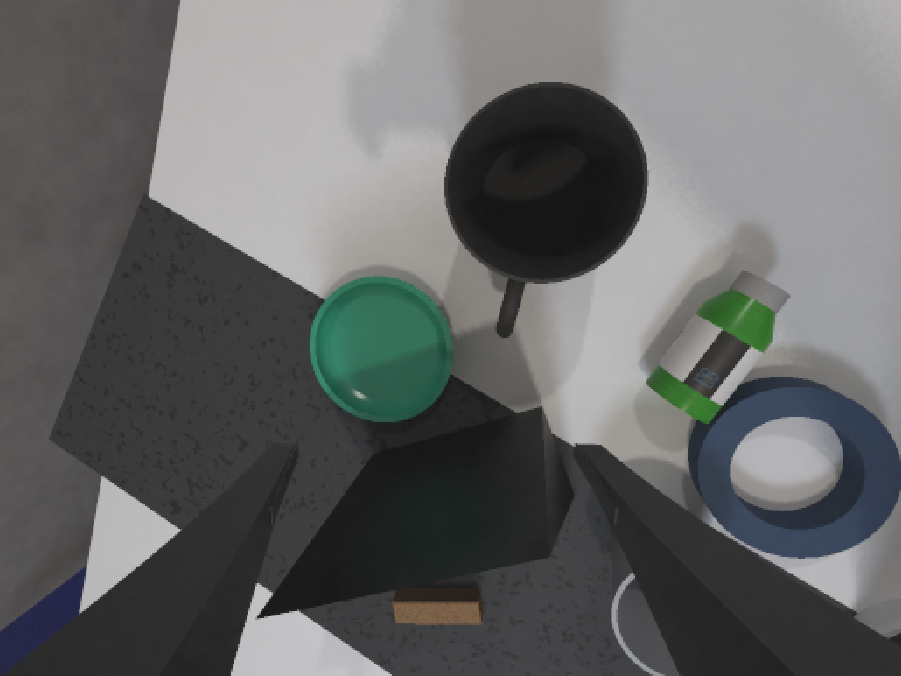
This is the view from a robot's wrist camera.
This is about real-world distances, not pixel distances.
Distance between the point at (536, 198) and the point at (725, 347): 152 mm
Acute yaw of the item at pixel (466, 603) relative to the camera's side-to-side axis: 9°
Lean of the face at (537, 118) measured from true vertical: 4°
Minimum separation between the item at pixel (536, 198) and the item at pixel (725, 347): 81 mm
